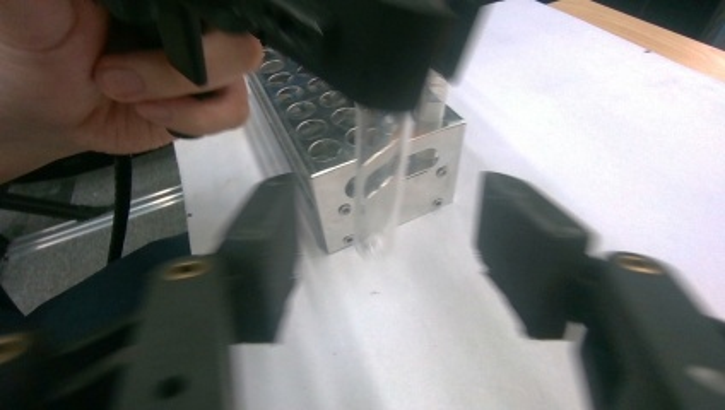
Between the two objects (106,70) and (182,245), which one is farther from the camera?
(182,245)

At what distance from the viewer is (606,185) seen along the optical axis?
0.913ft

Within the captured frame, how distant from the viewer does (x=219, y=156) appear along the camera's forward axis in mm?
339

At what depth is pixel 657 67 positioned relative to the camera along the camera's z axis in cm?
37.6

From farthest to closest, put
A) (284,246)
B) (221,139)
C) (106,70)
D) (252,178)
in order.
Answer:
(221,139)
(252,178)
(106,70)
(284,246)

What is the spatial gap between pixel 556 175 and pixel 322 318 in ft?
0.683

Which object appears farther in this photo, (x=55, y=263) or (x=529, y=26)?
(x=55, y=263)

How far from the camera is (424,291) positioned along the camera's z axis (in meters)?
0.233

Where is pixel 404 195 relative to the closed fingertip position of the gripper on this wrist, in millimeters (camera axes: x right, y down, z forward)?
(19, -13, 136)

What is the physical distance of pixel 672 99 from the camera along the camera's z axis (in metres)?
0.339

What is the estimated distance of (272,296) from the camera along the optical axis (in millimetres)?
81

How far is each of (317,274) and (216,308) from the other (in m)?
0.187

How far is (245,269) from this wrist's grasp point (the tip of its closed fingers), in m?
0.049

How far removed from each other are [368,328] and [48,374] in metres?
0.175

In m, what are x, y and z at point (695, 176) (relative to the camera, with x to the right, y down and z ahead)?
(0.249, -0.021, 0.276)

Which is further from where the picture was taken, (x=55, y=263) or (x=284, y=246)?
(x=55, y=263)

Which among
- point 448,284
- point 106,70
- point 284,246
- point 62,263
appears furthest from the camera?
point 62,263

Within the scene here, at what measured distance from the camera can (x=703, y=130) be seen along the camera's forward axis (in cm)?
30.9

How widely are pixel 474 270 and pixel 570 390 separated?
81mm

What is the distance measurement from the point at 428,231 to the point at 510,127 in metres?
0.141

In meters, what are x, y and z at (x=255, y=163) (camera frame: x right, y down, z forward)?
(-0.094, -0.037, 0.329)

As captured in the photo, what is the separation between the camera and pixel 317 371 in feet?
0.674

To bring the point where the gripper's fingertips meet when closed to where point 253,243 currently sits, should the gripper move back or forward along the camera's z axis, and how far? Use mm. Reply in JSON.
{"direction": "back", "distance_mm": 36}

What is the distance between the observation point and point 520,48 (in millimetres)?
422

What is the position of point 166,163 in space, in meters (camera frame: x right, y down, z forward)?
(-0.718, -0.153, 1.362)

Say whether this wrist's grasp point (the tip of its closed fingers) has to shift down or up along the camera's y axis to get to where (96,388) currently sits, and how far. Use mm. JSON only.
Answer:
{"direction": "down", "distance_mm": 24}

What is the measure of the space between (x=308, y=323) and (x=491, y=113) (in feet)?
0.827
